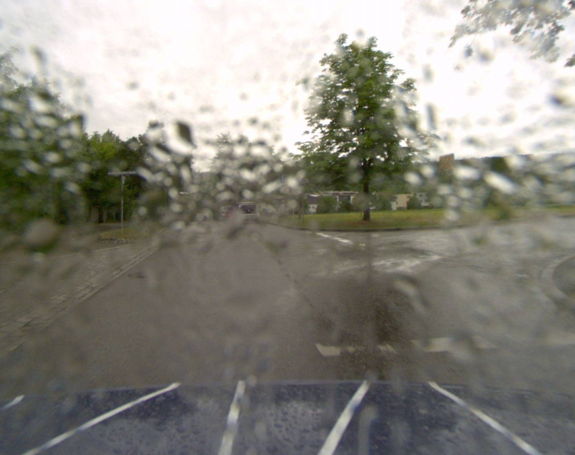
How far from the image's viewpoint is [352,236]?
15206 millimetres

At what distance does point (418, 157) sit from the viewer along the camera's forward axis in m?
17.7

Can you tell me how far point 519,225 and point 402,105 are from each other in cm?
728

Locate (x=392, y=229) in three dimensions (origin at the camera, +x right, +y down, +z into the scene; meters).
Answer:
(4.51, 0.01, 17.22)

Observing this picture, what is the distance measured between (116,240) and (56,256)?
260 cm

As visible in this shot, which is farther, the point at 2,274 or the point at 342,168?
the point at 342,168

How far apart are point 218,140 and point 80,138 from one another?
2293cm

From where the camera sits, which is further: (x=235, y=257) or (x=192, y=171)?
(x=192, y=171)

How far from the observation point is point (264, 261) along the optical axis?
9.60m

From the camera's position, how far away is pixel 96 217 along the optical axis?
28.7 metres

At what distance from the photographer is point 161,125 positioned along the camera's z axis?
24.5 meters

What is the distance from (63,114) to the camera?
68.1 ft

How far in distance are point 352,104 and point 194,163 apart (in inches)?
468

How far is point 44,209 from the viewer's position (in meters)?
18.9

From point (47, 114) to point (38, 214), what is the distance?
20.8 feet

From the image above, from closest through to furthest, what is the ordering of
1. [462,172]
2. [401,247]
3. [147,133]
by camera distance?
[401,247] < [462,172] < [147,133]

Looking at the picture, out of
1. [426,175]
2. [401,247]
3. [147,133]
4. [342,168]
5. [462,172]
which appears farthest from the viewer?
[147,133]

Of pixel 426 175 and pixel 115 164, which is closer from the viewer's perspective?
pixel 426 175

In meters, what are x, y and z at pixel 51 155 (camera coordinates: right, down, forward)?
(-12.53, -3.77, 17.91)

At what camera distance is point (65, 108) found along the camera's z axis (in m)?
21.0

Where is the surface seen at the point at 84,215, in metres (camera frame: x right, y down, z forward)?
(-15.86, -0.95, 27.12)

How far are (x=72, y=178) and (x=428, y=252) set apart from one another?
19.4m

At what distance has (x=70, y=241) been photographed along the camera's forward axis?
15.3m
